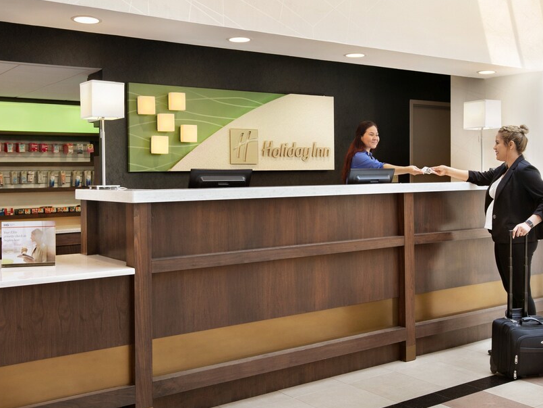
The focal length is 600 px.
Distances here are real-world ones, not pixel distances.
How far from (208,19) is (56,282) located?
227 cm

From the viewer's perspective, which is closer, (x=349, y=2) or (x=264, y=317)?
(x=264, y=317)

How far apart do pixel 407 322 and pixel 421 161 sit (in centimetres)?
438

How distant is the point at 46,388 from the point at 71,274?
1.91 ft

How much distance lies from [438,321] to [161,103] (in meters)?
3.31

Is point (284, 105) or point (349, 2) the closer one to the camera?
point (349, 2)

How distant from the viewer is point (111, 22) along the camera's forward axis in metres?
4.33

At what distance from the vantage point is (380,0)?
5.18m

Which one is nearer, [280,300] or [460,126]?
[280,300]

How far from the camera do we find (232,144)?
6451 millimetres

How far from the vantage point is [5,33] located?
5.12 m

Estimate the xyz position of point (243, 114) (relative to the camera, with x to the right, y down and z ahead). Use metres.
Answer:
(-0.30, -0.97, 6.53)

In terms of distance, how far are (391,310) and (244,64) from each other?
3360mm

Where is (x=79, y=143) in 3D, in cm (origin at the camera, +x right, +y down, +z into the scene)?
(-267, -84, 831)

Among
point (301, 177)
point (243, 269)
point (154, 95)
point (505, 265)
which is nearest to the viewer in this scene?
point (243, 269)

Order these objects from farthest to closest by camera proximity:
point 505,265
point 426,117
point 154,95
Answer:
1. point 426,117
2. point 154,95
3. point 505,265

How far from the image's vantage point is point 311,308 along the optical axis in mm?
4010

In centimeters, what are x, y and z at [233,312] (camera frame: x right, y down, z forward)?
(-23, 66, 367)

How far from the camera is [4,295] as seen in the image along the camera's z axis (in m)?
2.92

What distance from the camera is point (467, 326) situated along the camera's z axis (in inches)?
189

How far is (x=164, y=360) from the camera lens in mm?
3424

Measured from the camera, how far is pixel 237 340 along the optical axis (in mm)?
3704

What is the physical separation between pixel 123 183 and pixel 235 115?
145 centimetres
